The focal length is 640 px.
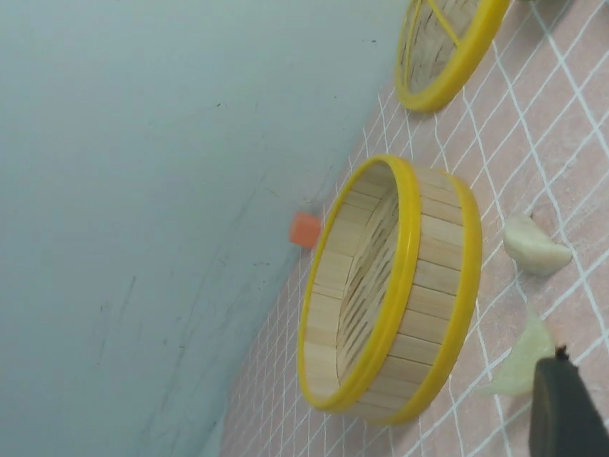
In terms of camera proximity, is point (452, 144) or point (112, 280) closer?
point (452, 144)

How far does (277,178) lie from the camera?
2.979ft

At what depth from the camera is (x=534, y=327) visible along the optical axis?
36.6cm

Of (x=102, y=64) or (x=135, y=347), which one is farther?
(x=135, y=347)

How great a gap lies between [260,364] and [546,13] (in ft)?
2.337

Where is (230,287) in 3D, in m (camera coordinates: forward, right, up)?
(1.048, -0.118, -0.095)

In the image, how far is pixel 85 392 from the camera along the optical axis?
3.931ft

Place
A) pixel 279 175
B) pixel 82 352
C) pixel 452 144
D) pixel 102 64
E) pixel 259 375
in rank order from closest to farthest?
pixel 452 144 → pixel 102 64 → pixel 279 175 → pixel 259 375 → pixel 82 352

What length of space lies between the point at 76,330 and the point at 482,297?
826 millimetres

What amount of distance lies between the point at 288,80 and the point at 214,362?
567 mm

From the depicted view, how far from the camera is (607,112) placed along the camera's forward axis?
1.221ft

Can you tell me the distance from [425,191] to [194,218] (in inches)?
20.90

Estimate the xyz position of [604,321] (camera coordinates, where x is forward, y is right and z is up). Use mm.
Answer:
(326, 158, -49)

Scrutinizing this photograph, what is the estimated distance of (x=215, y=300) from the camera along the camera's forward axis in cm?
106.7

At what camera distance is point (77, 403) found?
3.982 feet

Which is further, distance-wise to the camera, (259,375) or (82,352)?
(82,352)

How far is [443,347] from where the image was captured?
17.77 inches

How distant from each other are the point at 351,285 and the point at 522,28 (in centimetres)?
27.7

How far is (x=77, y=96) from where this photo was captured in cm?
83.5

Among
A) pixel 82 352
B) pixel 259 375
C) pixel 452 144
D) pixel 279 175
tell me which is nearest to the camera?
pixel 452 144

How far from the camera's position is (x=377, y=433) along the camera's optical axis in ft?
1.800

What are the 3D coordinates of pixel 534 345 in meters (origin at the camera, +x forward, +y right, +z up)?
(0.360, 0.132, -0.068)

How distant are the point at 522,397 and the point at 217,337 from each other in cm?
80.4
